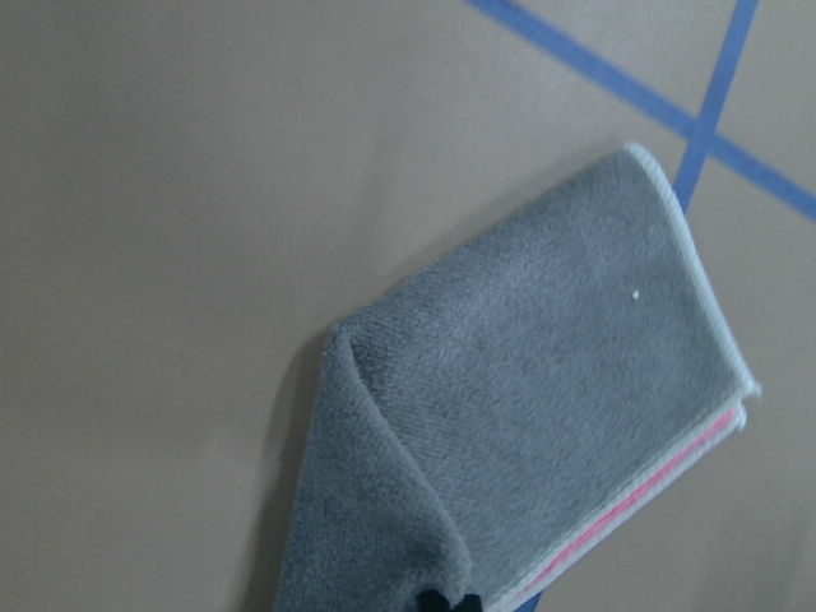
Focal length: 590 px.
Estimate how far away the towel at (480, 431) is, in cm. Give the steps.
Physical span ≈ 19.0 cm
Endpoints: (285, 553), (711, 288)
Apparent span = √((711 - 285)² + (553 - 288)²) = 502 px
Depth = focal length · physical span / apparent span = 590 · 19.0 / 502 = 22.3 cm
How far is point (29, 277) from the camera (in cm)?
18.1
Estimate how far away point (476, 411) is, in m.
0.21
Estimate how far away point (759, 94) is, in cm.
25.2
